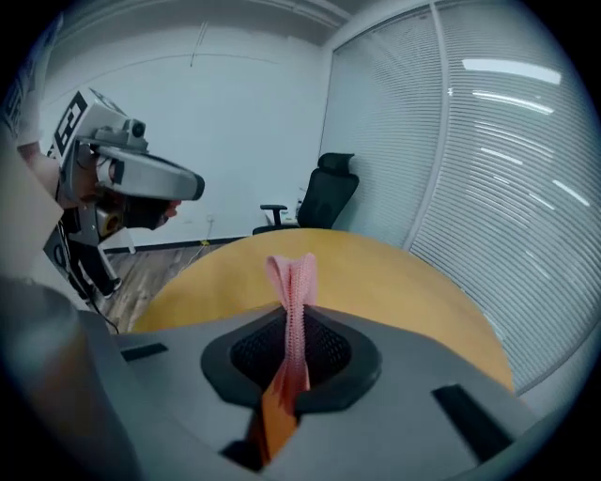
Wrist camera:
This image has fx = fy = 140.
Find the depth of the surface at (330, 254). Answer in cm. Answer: Approx. 49.9 centimeters
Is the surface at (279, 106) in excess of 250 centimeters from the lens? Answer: No
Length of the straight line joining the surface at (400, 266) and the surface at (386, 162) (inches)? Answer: Approx. 27.4 inches
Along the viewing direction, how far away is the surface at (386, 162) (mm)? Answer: Approx. 781 millimeters
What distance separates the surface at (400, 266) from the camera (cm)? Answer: Approx. 49.1 centimeters
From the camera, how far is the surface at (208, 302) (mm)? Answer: Approx. 256 millimeters
